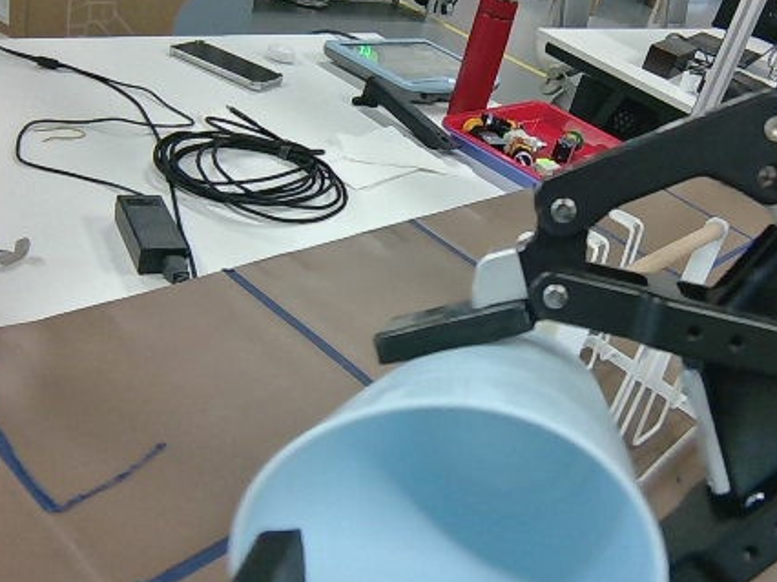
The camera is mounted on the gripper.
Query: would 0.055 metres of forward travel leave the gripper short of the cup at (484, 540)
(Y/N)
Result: N
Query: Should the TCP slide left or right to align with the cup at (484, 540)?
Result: Left
